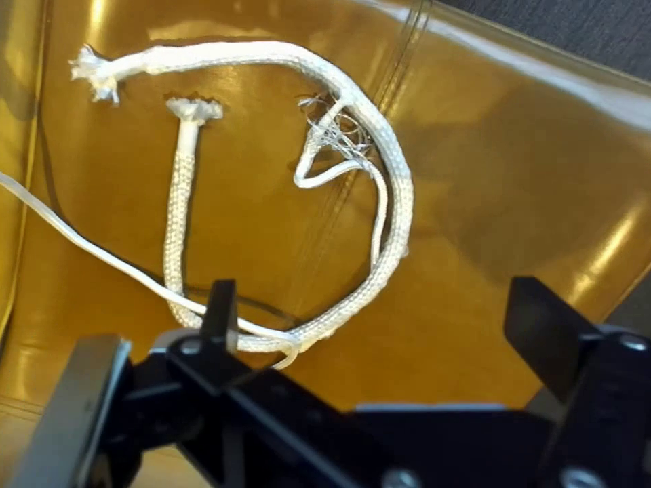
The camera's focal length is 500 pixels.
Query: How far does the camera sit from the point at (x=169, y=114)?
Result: That's 33.6 centimetres.
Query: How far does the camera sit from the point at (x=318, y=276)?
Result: That's 38.8 centimetres.
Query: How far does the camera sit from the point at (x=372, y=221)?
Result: That's 37.0 centimetres.
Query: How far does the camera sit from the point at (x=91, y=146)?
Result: That's 34.2 centimetres.
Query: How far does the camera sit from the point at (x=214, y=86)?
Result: That's 33.1 centimetres.
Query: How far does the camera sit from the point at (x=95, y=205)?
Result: That's 35.9 centimetres.
